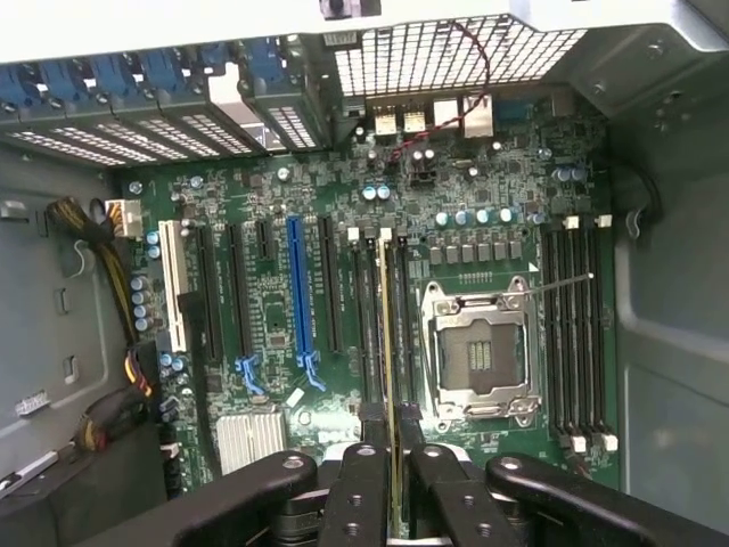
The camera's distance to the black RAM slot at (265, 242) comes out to 0.286 m.
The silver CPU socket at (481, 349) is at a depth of 0.295 m.
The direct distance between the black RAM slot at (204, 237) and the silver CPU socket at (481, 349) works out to 0.194 m.
